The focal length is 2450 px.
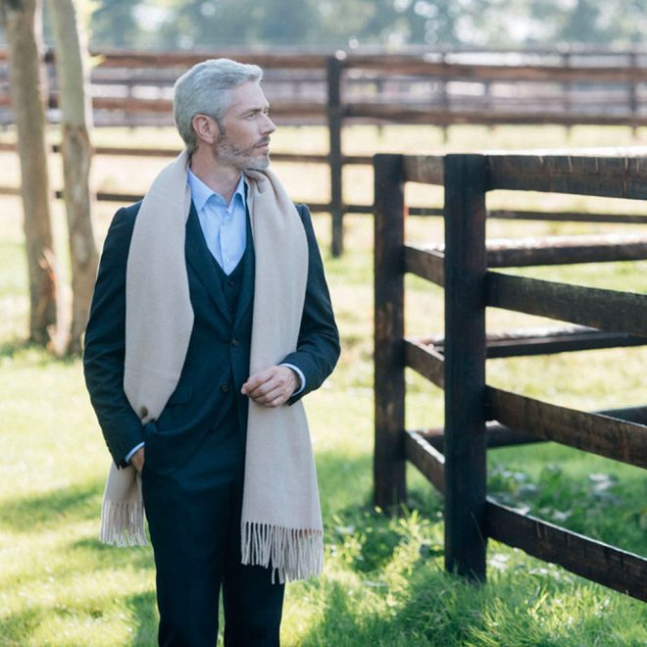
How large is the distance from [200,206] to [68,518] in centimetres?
461

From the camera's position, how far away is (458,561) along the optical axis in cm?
821

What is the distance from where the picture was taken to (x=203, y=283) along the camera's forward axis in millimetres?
5892

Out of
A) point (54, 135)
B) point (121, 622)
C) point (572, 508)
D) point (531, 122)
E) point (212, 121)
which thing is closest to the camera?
point (212, 121)

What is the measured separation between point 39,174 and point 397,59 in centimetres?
923

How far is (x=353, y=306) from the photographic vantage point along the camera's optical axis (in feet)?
61.1

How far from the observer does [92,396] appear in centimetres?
597

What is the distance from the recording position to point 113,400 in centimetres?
588

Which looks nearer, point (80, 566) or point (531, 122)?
point (80, 566)

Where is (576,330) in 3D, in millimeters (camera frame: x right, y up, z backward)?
(1018, -30, -9828)

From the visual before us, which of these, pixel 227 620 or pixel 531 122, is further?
pixel 531 122

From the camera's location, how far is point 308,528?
20.2 feet

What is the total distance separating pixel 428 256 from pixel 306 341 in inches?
113

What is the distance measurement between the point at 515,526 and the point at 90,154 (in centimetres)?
932

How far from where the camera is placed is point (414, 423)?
43.6 ft

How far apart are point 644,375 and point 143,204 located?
9.78 metres

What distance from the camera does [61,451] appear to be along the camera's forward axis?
1231 centimetres

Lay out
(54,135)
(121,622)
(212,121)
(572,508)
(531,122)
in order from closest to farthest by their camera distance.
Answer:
(212,121)
(121,622)
(572,508)
(531,122)
(54,135)

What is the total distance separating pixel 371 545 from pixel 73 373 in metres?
6.54

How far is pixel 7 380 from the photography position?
15241 mm

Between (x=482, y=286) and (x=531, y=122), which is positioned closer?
(x=482, y=286)

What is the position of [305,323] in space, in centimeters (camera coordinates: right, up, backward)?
(-5, 0, -633)

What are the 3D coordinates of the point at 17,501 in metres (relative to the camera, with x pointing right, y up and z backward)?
(-1.36, -0.79, -10.89)
